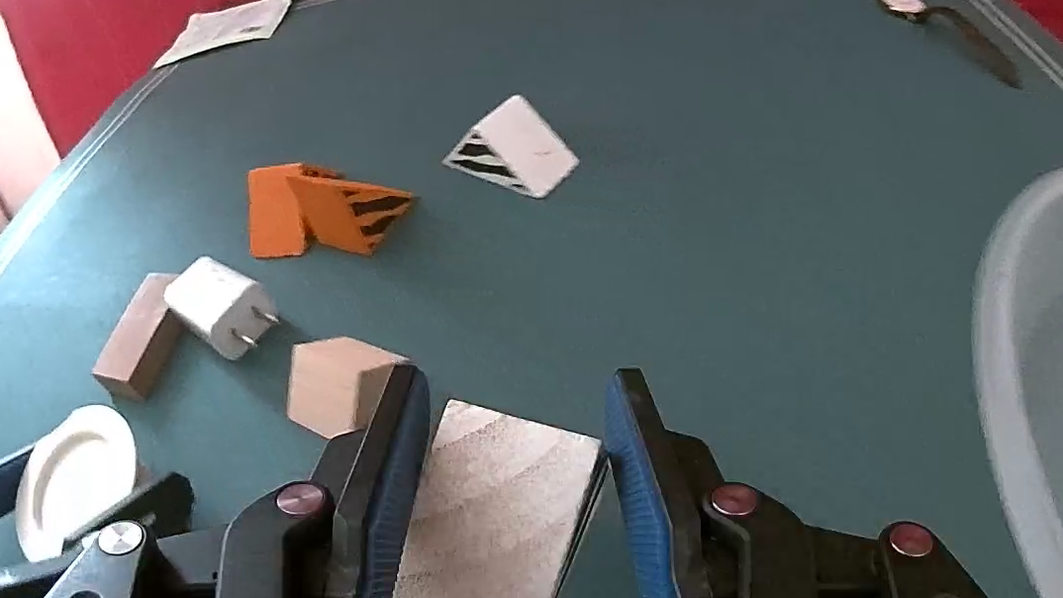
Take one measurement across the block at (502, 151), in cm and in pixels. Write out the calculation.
Physical size: about 4.1 cm
Edge pixels: (477, 123), (544, 196)
Size in the image = sqrt((544 - 477)^2 + (196 - 123)^2) = 99 px
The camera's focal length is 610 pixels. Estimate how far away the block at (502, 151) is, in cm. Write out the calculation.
Depth = focal length * physical size / size in the image = 610 * 4.1 / 99 = 25.3 cm
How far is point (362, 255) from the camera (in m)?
0.250
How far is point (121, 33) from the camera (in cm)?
63.6
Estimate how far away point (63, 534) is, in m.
0.138
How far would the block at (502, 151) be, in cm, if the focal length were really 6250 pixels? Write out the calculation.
Depth = focal length * physical size / size in the image = 6250 * 4.1 / 99 = 258.8 cm
